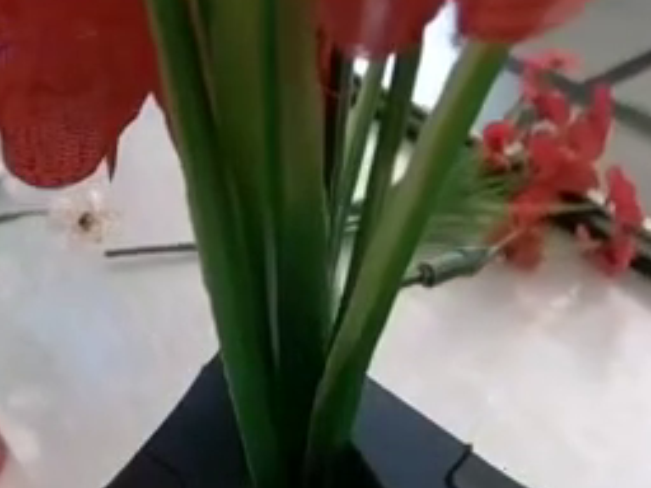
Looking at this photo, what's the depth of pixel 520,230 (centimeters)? 53.1 cm
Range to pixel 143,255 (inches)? 23.9 in
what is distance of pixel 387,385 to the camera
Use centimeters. 47.8 cm
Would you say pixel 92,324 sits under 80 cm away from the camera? yes
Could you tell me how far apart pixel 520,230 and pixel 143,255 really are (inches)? 10.4 in
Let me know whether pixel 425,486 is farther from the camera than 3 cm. yes
